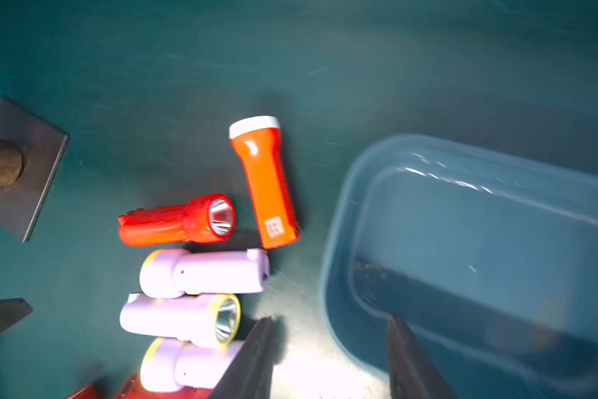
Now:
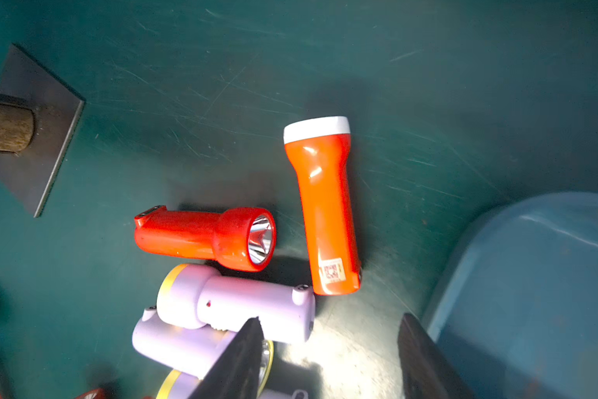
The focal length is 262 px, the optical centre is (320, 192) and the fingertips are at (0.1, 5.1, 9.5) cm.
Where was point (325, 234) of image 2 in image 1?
[266, 200]
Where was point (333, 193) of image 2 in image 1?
[270, 169]
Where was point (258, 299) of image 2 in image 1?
[222, 261]
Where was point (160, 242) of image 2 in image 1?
[140, 233]
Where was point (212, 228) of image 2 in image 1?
[181, 213]
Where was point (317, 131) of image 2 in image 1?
[253, 126]
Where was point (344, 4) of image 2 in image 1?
[270, 40]
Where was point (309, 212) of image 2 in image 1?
[254, 187]
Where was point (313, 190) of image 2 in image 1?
[254, 168]
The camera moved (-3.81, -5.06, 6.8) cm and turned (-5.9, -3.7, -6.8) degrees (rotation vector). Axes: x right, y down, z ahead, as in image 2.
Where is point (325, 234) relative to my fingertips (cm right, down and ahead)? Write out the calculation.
Same point in image 1: (266, 200)
Lens distortion: small
Without the rotation = (266, 200) rotated by (5.9, 3.7, 6.8) degrees = (284, 168)
Parallax in y = 168 - 234 = -66 px
Pixels from centre = 168 - 192 = -24 px
Depth = (focal length * move down - pixels from centre * move ahead) / parallax = (262 * (-5.06) - (-24) * 6.8) / (-66) = (-1325.72 - (-163.2)) / (-66) = -1162.52 / (-66) = 17.6 cm
Right of the camera ~ 0.4 cm
Down from the camera ~ 2.6 cm
From the fingertips = (right, down, depth) - fingertips = (0.4, 2.6, 17.6) - (0.1, 5.1, 9.5) = (0.3, -2.5, 8.1) cm
Between the fingers? no
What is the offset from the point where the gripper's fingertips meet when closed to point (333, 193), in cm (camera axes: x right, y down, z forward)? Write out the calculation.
Same point in image 1: (270, 169)
Lens distortion: small
Without the rotation = (270, 169) rotated by (5.9, 3.7, 6.8) degrees = (291, 137)
Parallax in y = 137 - 193 = -56 px
Pixels from centre = 137 - 192 = -55 px
Depth = (focal length * move down - pixels from centre * move ahead) / parallax = (262 * (-5.06) - (-55) * 6.8) / (-56) = (-1325.72 - (-374)) / (-56) = -951.72 / (-56) = 17.0 cm
Right of the camera = (x - centre x) * depth / focal length = (333 - 320) * 17.0 / 262 = 0.8 cm
Down from the camera = (y - centre y) * depth / focal length = (193 - 192) * 17.0 / 262 = 0.1 cm
From the fingertips = (right, down, depth) - fingertips = (0.8, 0.1, 17.0) - (0.1, 5.1, 9.5) = (0.7, -5.0, 7.5) cm
Between the fingers? no
